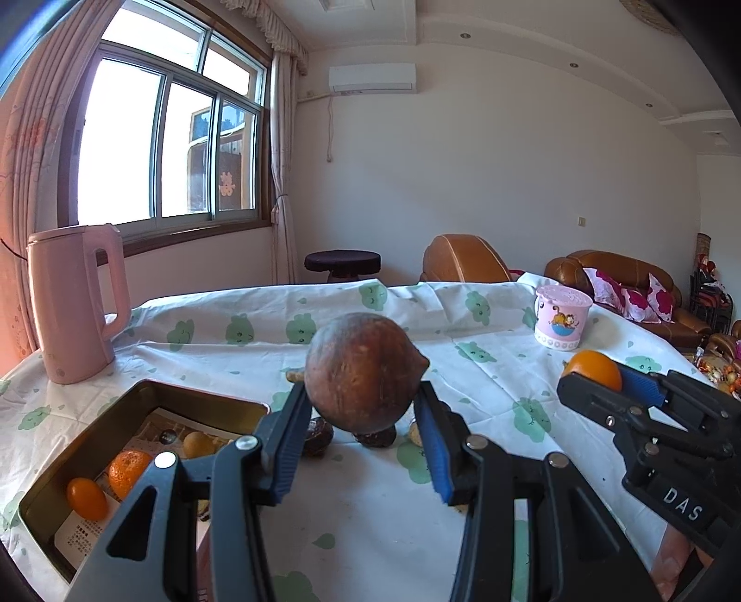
How must the dark fruit located at column 384, row 437 translate in the camera frame (left/right, up/down, forward/back) to arrive where the brown fruit located at column 364, row 373 is? A rough figure will do.
Answer:
1 inch left, 3 inches up, 5 inches back
I'm curious, is the brown fruit located at column 364, row 373 wider than 3 inches? Reply YES or NO.
Answer:
NO
